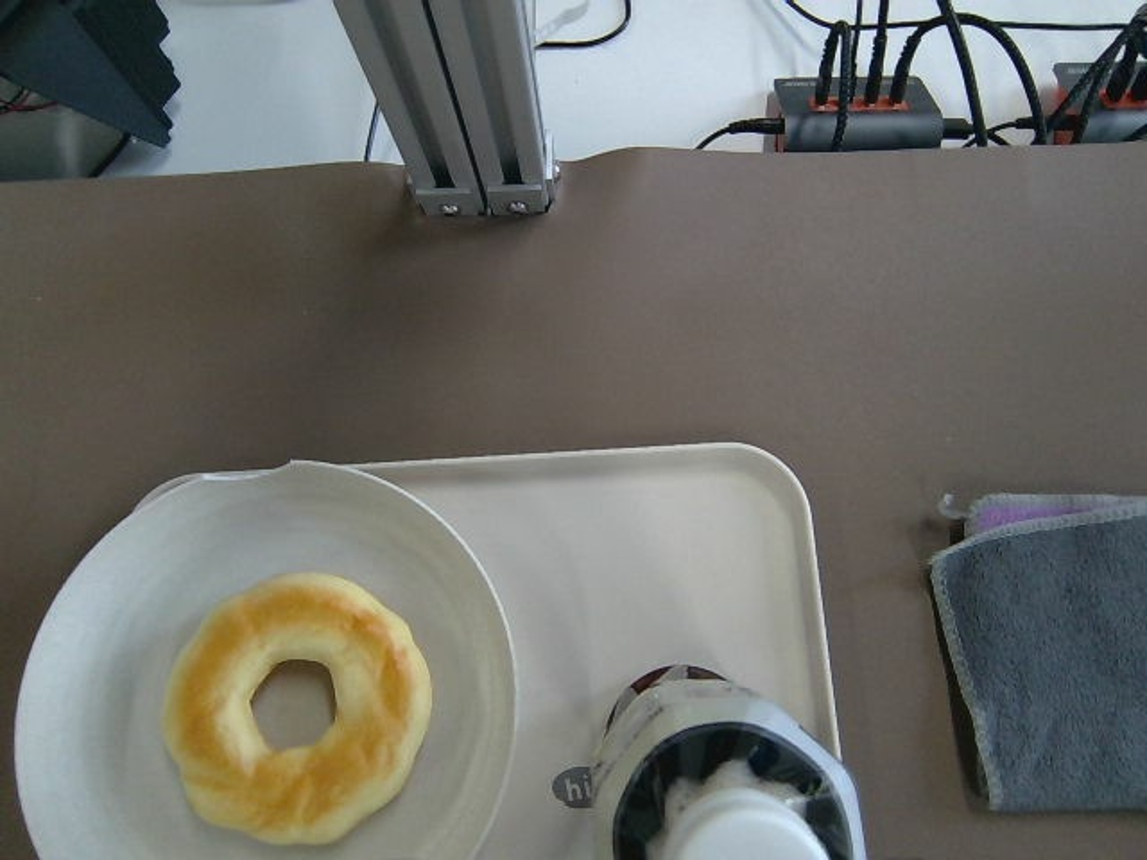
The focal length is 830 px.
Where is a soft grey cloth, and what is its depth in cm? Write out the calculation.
Pixel: (1042, 599)
Edges: (1039, 518), (1039, 810)
Size in pixels = 810 - 518 = 292 px
True size ~ 11.7 cm
Depth = focal length * true size / size in pixels = 830 * 11.7 / 292 = 33.3 cm
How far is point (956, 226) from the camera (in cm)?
40.0
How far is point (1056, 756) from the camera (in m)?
0.33
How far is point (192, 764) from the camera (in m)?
0.32
